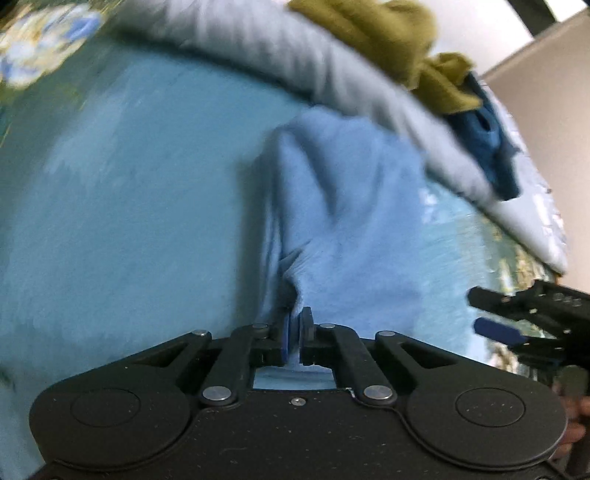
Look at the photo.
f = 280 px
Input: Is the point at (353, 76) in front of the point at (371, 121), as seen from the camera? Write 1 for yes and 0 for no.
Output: 1
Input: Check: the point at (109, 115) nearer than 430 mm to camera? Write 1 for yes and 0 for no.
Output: 1
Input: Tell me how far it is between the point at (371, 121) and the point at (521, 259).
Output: About 560 mm apart.
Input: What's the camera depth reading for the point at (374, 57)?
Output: That's 273 mm.
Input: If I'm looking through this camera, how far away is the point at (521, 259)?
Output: The depth is 534 mm.
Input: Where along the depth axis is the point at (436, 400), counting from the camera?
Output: Looks like 53 mm.
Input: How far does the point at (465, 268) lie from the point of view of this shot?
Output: The depth is 358 mm.
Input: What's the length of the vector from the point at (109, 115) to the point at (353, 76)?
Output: Around 257 mm.
